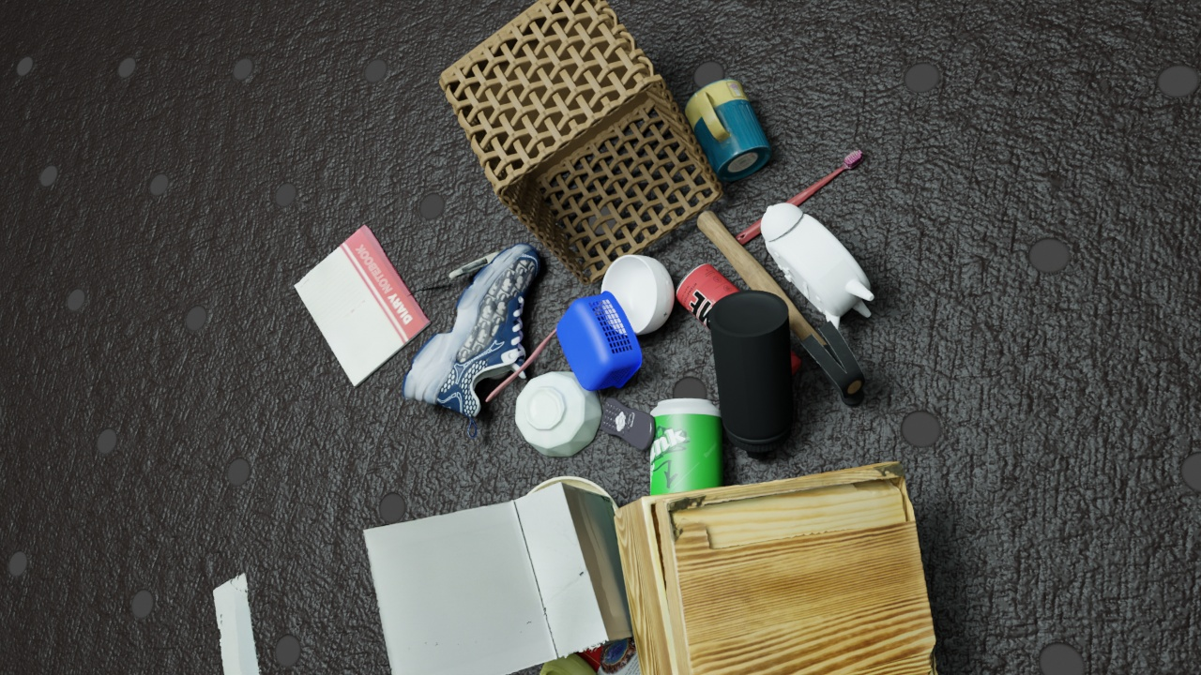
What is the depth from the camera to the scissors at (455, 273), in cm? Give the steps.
Edges: (416, 293), (499, 251)
Actual size across the view ≈ 13.3 cm
Size in pixels = sqrt((499 - 416)^2 + (293 - 251)^2) = 93 px
Focal length ≈ 860 px
Distance = focal length * actual size / size in pixels = 860 * 13.3 / 93 = 123.0 cm
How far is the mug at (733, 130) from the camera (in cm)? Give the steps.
Edges: (707, 85), (752, 174)
Actual size across the view ≈ 12.9 cm
Size in pixels = sqrt((752 - 707)^2 + (174 - 85)^2) = 100 px
Distance = focal length * actual size / size in pixels = 860 * 12.9 / 100 = 110.9 cm
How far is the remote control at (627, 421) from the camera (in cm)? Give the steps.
Edges: (602, 410), (654, 436)
Actual size across the view ≈ 7.3 cm
Size in pixels = sqrt((654 - 602)^2 + (436 - 410)^2) = 58 px
Distance = focal length * actual size / size in pixels = 860 * 7.3 / 58 = 108.2 cm
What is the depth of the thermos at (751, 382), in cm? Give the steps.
Edges: (746, 290), (758, 454)
Actual size across the view ≈ 19.0 cm
Size in pixels = sqrt((758 - 746)^2 + (454 - 290)^2) = 164 px
Distance = focal length * actual size / size in pixels = 860 * 19.0 / 164 = 99.6 cm
